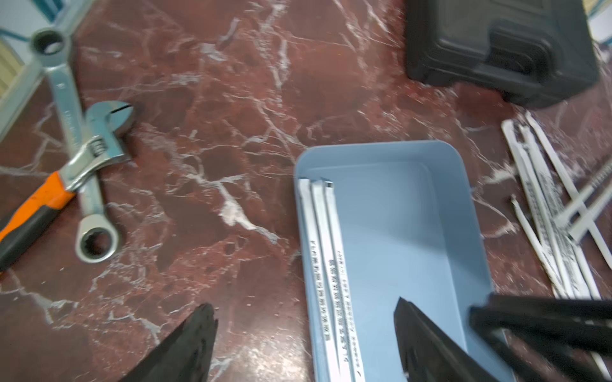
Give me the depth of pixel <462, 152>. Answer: I'd say 28.5 cm.
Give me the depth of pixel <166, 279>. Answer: I'd say 20.3 cm.
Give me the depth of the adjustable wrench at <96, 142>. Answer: I'd say 19.9 cm.
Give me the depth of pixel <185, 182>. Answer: I'd say 22.2 cm.
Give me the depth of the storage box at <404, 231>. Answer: I'd say 24.4 cm.
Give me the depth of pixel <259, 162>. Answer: I'd say 23.9 cm.
